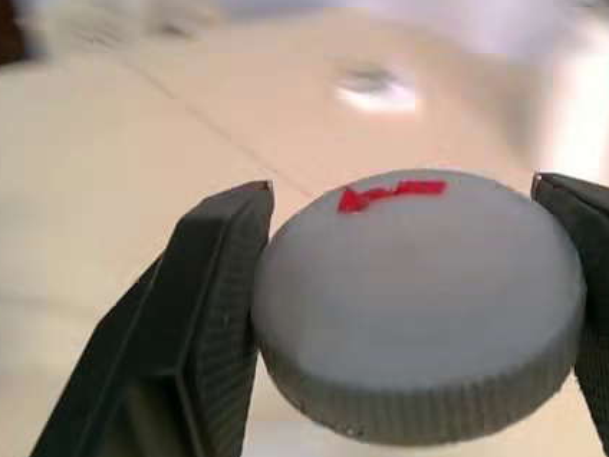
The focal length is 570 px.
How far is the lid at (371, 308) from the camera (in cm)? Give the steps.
Actual size ≈ 4.5 cm
Edge pixels: (253, 308), (583, 308)
Apparent size = 583 − 253 = 330 px
Depth = focal length × actual size / apparent size = 570 × 4.5 / 330 = 7.8 cm
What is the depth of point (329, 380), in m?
0.067
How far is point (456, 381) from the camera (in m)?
0.064
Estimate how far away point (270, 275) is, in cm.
8.3
